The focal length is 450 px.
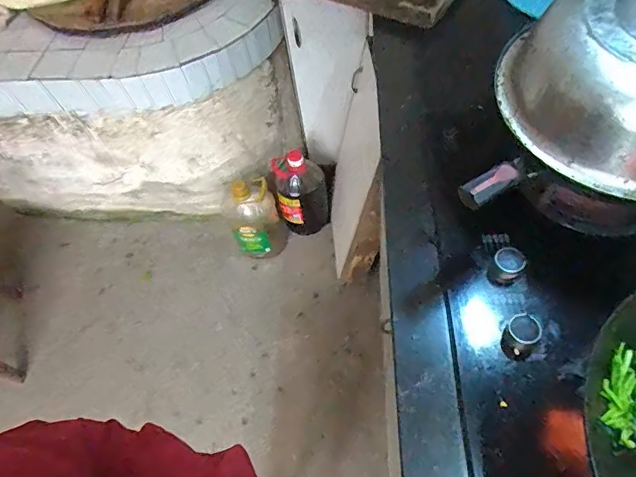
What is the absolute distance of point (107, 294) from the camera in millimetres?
1537

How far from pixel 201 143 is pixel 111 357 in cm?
74.1

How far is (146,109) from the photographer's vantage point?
3.549 feet

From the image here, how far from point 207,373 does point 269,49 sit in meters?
0.935

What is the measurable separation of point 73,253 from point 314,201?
898mm

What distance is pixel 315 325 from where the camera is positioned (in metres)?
1.402

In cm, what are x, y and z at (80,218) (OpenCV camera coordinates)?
(-85.5, -7.2, 160.7)

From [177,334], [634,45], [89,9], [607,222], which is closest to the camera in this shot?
[634,45]

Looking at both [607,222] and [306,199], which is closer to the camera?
[607,222]

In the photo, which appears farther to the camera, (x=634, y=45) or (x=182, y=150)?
(x=182, y=150)

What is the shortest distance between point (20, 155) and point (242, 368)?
90.6 centimetres

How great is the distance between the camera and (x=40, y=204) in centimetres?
155.2

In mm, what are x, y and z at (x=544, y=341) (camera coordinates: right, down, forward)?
(281, 128, 552)

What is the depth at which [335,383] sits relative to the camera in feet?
4.328

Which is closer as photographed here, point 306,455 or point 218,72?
point 218,72

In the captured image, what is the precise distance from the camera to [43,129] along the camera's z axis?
1.183 m

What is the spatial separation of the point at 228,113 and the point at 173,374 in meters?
0.794

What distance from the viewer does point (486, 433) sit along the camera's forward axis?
51.0 centimetres

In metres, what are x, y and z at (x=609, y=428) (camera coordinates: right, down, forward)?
(0.268, 0.174, 0.409)

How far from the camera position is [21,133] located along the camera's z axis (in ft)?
3.983

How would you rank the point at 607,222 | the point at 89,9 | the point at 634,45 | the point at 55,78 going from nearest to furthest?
the point at 634,45, the point at 607,222, the point at 55,78, the point at 89,9

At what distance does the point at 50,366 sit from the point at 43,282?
1.057ft

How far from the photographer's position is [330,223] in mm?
1502
